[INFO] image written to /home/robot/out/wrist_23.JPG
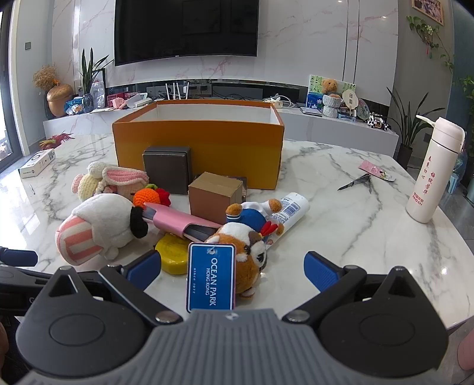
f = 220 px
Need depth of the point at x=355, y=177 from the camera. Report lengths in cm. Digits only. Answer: 44.1
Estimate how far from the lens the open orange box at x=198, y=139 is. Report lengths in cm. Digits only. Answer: 33.6
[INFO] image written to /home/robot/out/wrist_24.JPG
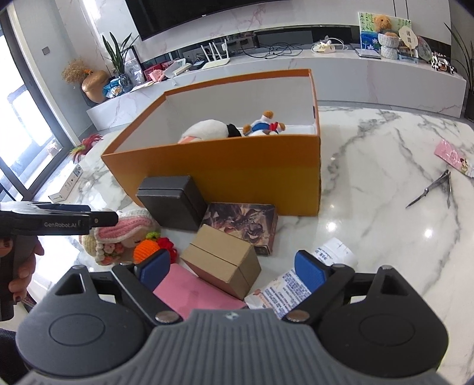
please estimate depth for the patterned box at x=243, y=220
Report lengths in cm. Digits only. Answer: 25.3
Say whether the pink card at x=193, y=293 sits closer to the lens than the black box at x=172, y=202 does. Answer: yes
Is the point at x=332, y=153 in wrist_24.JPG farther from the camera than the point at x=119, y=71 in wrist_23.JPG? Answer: no
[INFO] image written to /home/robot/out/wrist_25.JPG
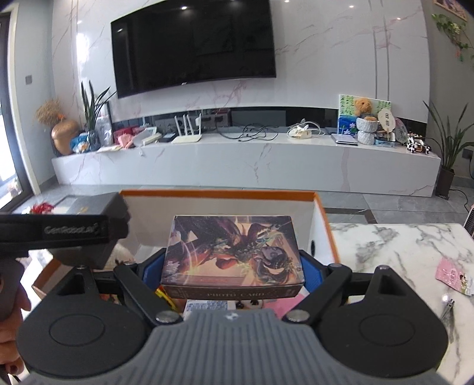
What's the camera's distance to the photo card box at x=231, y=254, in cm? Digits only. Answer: 12.0
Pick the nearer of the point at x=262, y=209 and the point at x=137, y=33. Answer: point at x=262, y=209
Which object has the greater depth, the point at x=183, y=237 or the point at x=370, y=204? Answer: point at x=370, y=204
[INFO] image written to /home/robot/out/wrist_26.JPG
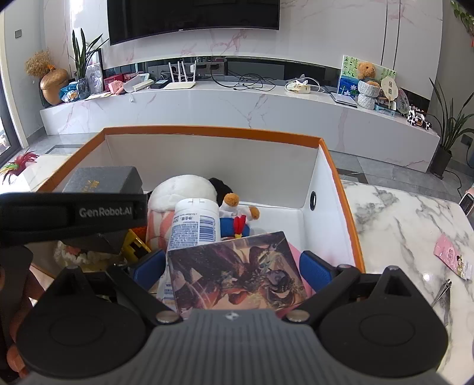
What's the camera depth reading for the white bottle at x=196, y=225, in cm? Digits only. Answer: 18.2
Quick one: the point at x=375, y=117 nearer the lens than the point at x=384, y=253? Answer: no
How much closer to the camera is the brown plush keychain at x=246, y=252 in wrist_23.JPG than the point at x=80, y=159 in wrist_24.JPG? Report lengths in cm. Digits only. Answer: 45.9
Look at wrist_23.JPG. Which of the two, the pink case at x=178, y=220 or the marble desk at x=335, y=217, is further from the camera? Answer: marble desk
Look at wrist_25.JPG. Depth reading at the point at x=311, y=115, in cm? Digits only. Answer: 137.3
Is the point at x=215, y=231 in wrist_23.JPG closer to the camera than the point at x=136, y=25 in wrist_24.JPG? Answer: yes
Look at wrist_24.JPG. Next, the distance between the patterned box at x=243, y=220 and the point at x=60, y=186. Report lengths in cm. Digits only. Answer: 51.6
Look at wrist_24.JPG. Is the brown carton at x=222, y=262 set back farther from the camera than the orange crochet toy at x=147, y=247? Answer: no
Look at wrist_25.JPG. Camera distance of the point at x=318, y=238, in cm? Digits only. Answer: 24.5
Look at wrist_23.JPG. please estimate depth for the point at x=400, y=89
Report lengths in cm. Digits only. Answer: 132.1
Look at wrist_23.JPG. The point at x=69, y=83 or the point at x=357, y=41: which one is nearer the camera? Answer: point at x=357, y=41
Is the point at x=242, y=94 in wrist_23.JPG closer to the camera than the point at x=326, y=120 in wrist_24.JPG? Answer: no
